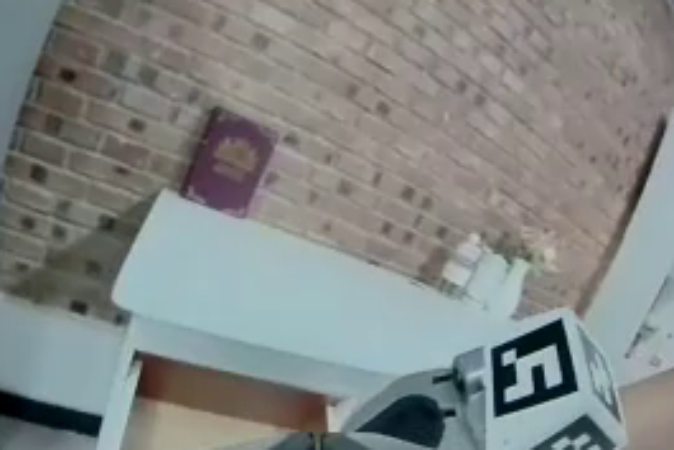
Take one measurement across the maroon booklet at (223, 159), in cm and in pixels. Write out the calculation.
Real span ≈ 16.9 cm
Edges: (195, 148), (266, 177)
Span in pixels = √((266 − 195)² + (177 − 148)²) = 77 px
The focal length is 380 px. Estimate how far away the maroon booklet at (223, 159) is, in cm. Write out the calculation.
Distance from the camera = focal length × real span ÷ span in pixels = 380 × 16.9 ÷ 77 = 83.4 cm
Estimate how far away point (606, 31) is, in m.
1.097
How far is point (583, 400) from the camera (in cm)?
17.4
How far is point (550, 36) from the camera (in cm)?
103.0
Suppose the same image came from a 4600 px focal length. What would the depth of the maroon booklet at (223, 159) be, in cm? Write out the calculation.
Distance from the camera = focal length × real span ÷ span in pixels = 4600 × 16.9 ÷ 77 = 1009.6 cm
